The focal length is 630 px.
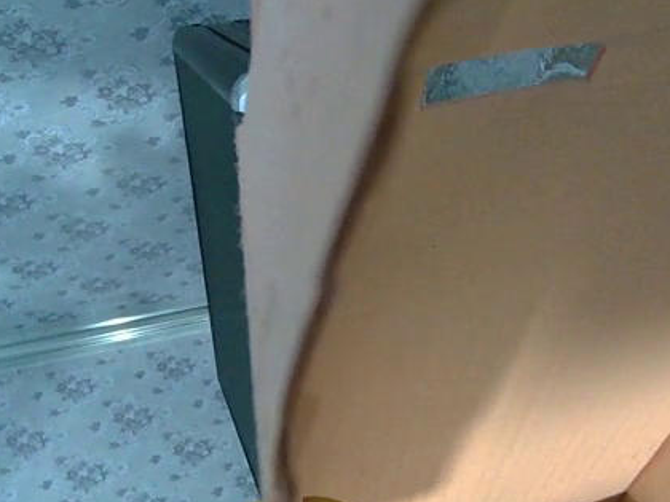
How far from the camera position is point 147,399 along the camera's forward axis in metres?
0.775

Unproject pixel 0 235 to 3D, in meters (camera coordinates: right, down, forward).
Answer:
(-0.344, -0.017, 0.619)

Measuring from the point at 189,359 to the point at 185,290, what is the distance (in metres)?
0.093

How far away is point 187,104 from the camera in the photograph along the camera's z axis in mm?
399

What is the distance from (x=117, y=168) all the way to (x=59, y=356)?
32.2 centimetres

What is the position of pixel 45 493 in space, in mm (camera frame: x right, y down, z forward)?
(-340, 284, 685)

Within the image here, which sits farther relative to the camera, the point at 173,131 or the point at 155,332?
the point at 155,332

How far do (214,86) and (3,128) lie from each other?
1.042 ft

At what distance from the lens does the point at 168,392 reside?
784mm

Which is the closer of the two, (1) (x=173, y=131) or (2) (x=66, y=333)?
(1) (x=173, y=131)

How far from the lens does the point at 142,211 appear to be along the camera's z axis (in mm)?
659

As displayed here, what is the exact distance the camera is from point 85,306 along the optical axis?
2.515ft

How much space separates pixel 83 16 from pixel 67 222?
0.240m

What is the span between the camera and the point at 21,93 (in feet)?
1.640

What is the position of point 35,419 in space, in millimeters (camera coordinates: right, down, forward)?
(-371, 209, 732)

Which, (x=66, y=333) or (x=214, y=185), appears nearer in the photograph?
(x=214, y=185)

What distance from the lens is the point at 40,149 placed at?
1.803 ft

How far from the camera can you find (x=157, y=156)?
1.984ft

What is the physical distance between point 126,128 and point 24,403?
1.326 ft

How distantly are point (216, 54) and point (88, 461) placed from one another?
0.582m

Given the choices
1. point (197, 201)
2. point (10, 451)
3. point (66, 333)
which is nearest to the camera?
point (197, 201)

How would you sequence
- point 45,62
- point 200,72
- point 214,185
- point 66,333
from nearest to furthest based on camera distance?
point 200,72, point 214,185, point 45,62, point 66,333

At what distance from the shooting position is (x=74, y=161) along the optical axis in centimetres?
57.4
